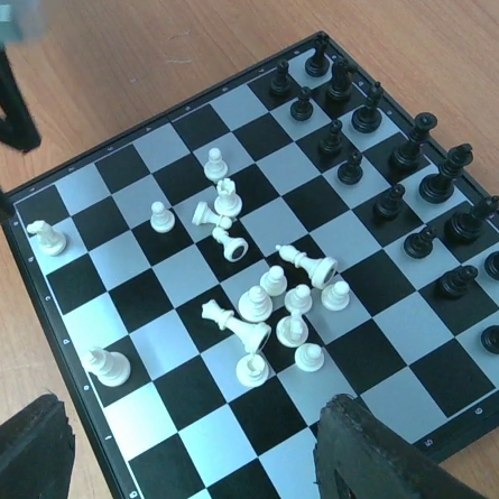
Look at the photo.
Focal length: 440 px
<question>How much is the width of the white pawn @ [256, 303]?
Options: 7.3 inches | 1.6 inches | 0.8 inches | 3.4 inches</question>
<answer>0.8 inches</answer>
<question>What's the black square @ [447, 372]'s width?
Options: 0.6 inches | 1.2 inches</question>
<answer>1.2 inches</answer>
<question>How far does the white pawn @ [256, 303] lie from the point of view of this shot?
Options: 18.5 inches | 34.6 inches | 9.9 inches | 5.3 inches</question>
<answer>9.9 inches</answer>
